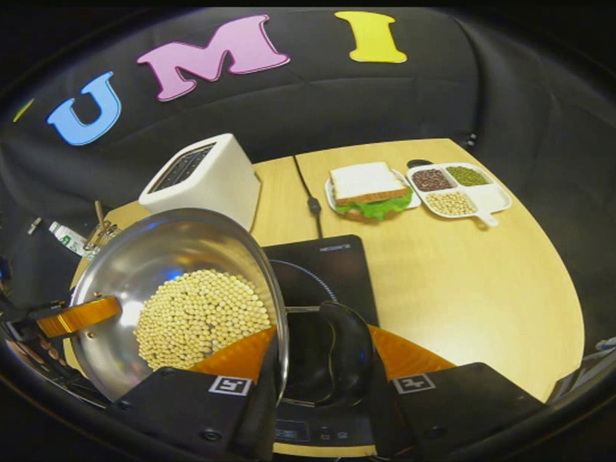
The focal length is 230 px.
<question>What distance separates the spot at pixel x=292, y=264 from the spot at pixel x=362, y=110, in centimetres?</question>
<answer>52.7 centimetres</answer>
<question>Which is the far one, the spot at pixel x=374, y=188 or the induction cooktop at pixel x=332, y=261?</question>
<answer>The farther one is the spot at pixel x=374, y=188.</answer>
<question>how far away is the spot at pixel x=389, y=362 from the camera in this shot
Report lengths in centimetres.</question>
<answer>Maybe 7.9 centimetres.</answer>
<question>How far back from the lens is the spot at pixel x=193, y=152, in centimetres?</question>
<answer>I'd estimate 34.3 centimetres.</answer>
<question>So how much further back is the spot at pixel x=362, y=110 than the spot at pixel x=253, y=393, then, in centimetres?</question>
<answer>45.3 centimetres behind.</answer>
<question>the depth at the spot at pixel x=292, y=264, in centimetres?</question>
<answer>Estimated at 23.9 centimetres.</answer>
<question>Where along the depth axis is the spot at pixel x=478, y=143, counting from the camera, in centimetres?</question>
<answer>Looks like 53.9 centimetres.</answer>
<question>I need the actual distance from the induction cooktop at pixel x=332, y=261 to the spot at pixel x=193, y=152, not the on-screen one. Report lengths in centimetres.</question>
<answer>32.8 centimetres or so.</answer>
